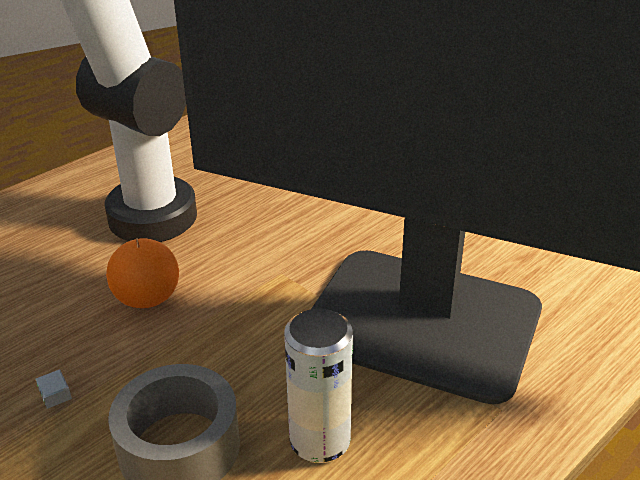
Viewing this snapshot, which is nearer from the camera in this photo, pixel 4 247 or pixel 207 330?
pixel 207 330

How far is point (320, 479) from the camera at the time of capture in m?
0.660

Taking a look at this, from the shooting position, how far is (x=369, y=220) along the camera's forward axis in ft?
3.174

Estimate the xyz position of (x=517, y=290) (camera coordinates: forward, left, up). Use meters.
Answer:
(0.840, -0.210, -0.054)

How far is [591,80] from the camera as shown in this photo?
0.603 m

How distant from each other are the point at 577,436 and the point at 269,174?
37.5 cm

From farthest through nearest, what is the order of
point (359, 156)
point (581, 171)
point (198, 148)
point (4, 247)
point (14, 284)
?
point (4, 247), point (14, 284), point (198, 148), point (359, 156), point (581, 171)

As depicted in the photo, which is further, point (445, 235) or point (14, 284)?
point (14, 284)

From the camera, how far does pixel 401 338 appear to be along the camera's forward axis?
0.782 meters

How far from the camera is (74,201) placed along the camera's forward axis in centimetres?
100.8

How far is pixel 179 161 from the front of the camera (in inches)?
42.80

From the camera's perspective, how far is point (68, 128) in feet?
9.655

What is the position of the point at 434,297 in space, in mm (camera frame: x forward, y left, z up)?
(798, -115, -58)

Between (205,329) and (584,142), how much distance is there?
411 millimetres

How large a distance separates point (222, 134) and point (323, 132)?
0.112 m

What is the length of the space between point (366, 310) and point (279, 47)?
11.13 inches

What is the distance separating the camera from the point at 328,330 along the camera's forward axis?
610 millimetres

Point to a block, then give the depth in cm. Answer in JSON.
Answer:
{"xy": [53, 389], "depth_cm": 72.3}
